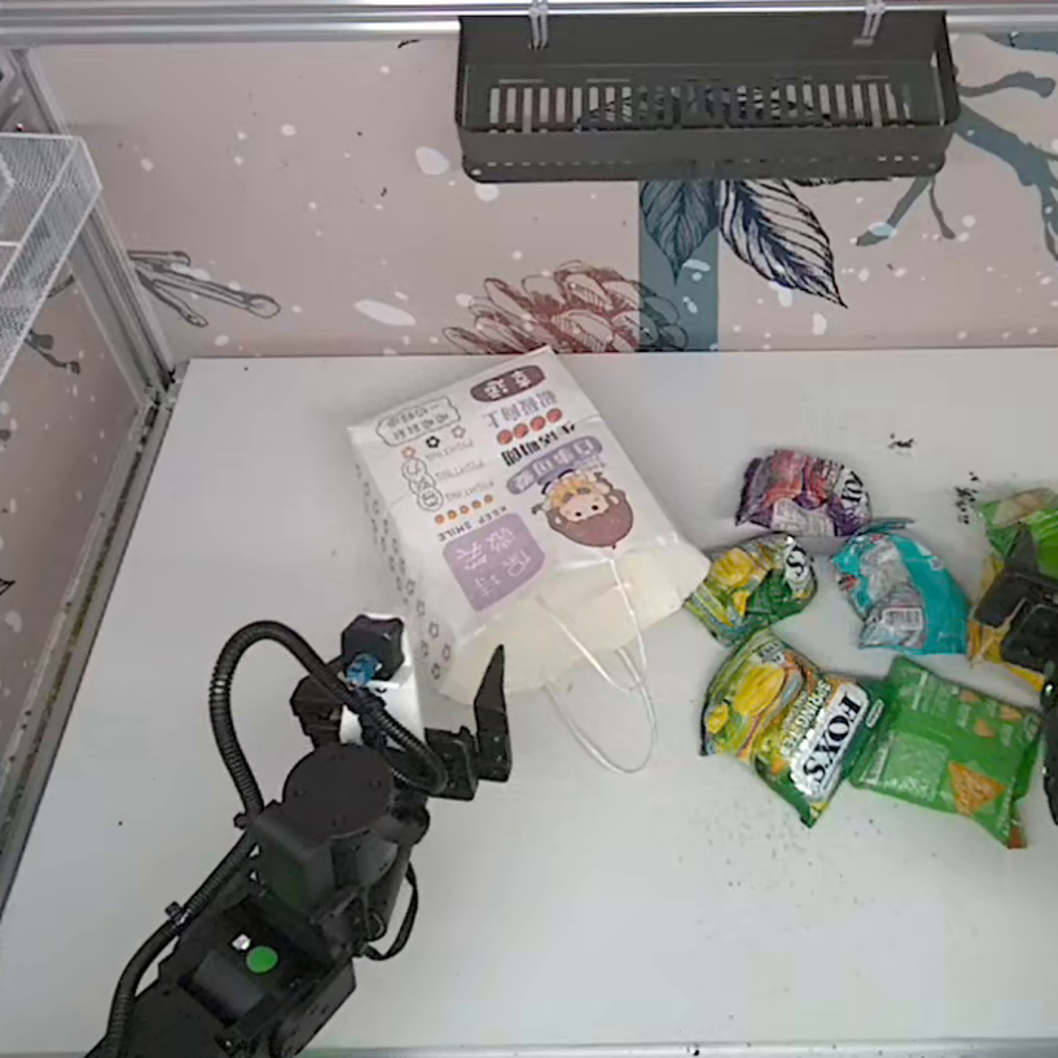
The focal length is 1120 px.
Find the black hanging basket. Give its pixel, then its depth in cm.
(530, 104), 95.0 cm
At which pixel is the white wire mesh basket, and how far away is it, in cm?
(14, 204), 93.3 cm
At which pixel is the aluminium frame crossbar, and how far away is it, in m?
(859, 13), 0.917 m
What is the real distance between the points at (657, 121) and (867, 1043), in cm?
79.9
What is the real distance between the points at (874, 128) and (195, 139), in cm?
63.1
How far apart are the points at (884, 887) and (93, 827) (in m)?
0.63
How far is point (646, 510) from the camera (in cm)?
95.6
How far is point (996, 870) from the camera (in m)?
0.87
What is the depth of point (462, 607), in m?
0.92
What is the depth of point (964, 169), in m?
1.08
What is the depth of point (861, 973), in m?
0.83
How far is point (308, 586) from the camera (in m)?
1.07
